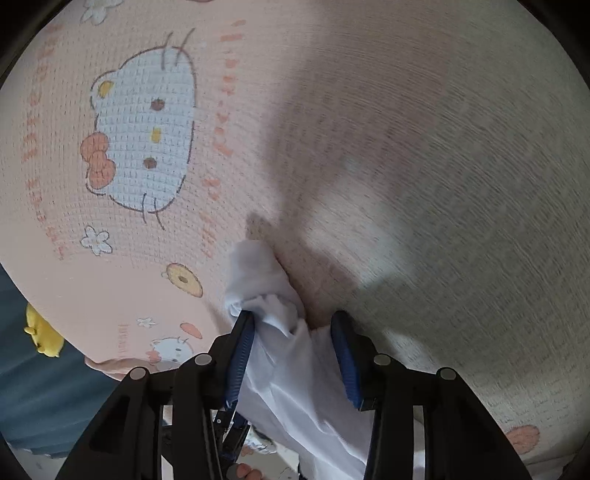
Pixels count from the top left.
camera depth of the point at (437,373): 6 cm
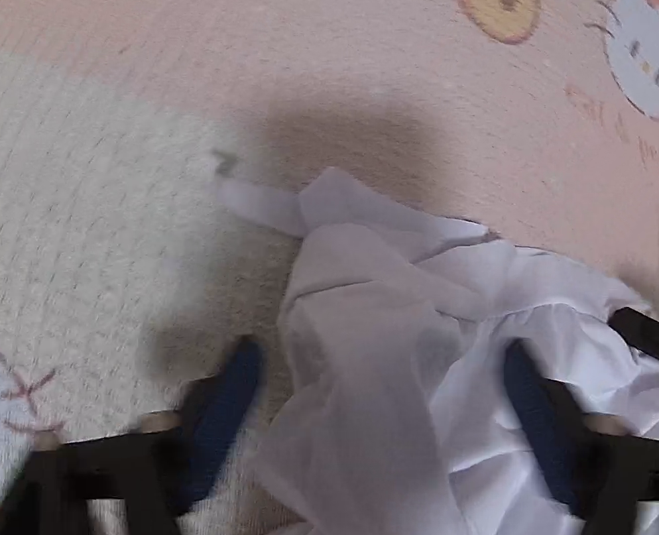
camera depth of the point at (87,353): 13 cm
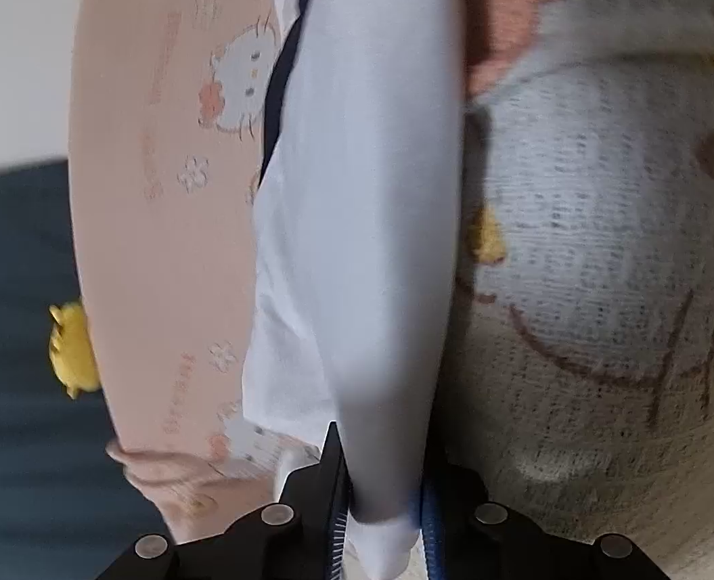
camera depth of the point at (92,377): 69 cm
